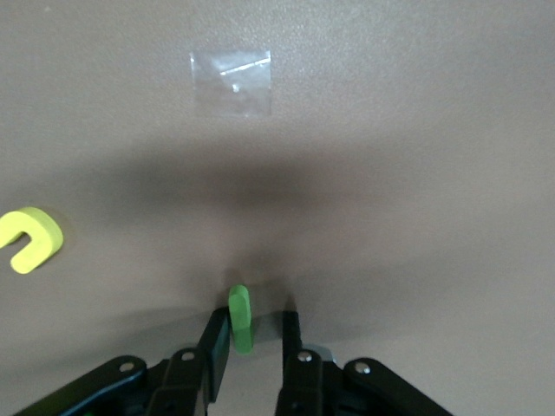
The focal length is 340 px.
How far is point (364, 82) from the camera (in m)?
0.128
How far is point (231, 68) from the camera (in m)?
0.127
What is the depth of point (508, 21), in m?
0.122
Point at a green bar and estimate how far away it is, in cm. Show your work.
Location: (240, 317)
Edge pixels: (237, 284), (243, 353)
Size in the image = sqrt((243 - 237)^2 + (353 - 284)^2) = 69 px
Actual size ≈ 3.3 cm
Distance = focal length * actual size / size in the image = 340 * 3.3 / 69 = 16.3 cm
